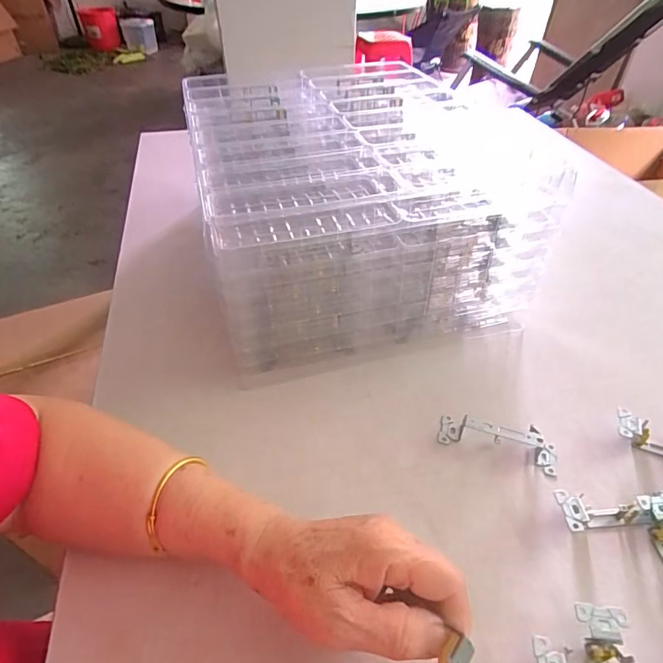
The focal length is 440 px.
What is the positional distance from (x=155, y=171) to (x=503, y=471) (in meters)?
0.806

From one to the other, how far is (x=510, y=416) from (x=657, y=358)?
0.680 feet

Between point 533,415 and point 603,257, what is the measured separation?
346 millimetres

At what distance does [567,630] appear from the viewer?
30.7cm

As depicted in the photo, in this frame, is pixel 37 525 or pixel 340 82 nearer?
pixel 37 525

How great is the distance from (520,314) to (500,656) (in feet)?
1.197

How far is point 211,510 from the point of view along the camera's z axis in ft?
0.974

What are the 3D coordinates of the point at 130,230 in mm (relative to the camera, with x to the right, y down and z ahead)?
(-325, -164, 729)

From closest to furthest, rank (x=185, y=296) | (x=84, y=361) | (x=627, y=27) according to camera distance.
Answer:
(x=185, y=296)
(x=84, y=361)
(x=627, y=27)

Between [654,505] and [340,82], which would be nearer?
[654,505]

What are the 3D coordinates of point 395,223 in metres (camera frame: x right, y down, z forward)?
(0.058, -0.099, 0.404)

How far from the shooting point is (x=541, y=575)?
1.094 ft

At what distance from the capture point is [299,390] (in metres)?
0.464

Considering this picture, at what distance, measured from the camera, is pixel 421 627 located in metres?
0.235

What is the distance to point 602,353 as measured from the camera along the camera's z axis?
1.682 ft

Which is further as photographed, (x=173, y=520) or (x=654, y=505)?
(x=654, y=505)

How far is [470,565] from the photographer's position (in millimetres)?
336

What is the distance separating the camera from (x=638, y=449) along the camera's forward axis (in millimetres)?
409

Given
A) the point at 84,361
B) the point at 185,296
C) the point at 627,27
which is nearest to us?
the point at 185,296

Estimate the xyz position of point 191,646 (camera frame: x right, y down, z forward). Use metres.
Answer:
(-0.093, 0.209, 0.298)

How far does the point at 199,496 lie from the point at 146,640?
4.03 inches

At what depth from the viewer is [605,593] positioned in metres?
0.323

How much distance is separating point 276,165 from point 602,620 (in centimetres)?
49.8
